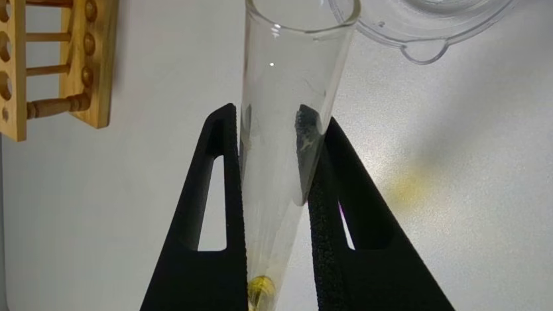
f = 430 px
Question: How far away from the viewer does point (455, 288) sit?
a. 16.7 centimeters
b. 24.2 centimeters
c. 35.1 centimeters
Answer: b

Question: Give the depth of point (274, 207) relative to the camera.
a. 25.9 centimeters
b. 5.6 centimeters
c. 12.0 centimeters
d. 2.6 centimeters
Answer: c

Question: How much distance separates the camera from point (95, 136)?
a. 21.1 centimeters
b. 39.8 centimeters
Answer: b

Question: From this vantage point, how far off is point (496, 308)?
a. 91.1 centimeters
b. 23.3 centimeters
c. 180.3 centimeters
d. 46.1 centimeters
Answer: b

Question: Estimate how far from the lens point (310, 127) is.
a. 10.1 centimeters
b. 16.5 centimeters
Answer: a

Question: What's the distance from my viewpoint to point (36, 245)?
a. 30.8 centimeters
b. 18.2 centimeters
c. 88.4 centimeters
d. 52.2 centimeters
Answer: d

Question: How far is point (496, 308) away from point (455, 288)?
a. 2.0 centimeters
b. 0.9 centimeters
Answer: a

Question: depth from camera for point (215, 203)
a. 49.4 centimeters
b. 32.6 centimeters
Answer: b

